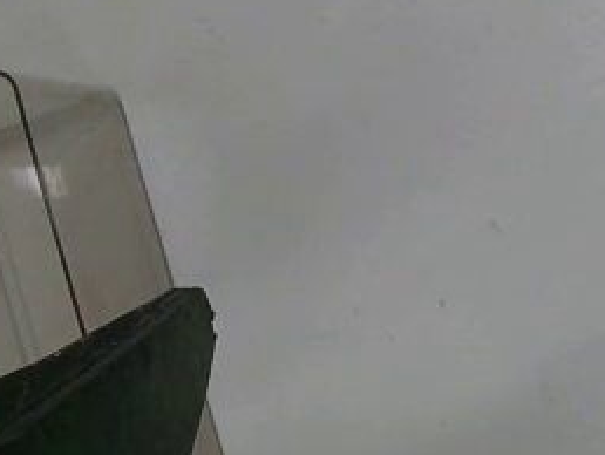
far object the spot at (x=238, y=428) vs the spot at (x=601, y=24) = The spot at (x=238, y=428)
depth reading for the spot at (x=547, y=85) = 305 millimeters
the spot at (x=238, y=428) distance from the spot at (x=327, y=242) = 80 millimeters
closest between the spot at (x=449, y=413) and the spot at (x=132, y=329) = The spot at (x=132, y=329)
